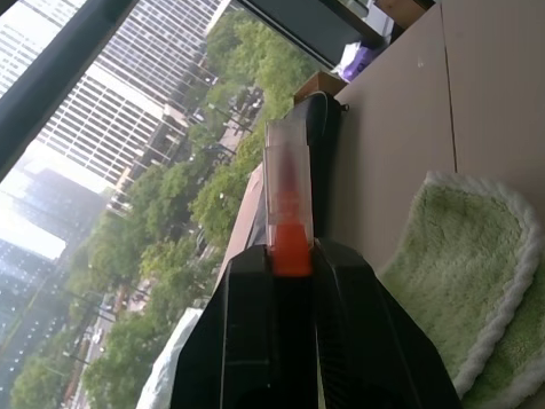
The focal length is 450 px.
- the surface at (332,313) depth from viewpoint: 7.3 centimetres
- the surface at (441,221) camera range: 29.1 centimetres
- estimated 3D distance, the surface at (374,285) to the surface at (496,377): 16.8 centimetres
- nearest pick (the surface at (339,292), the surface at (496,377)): the surface at (339,292)
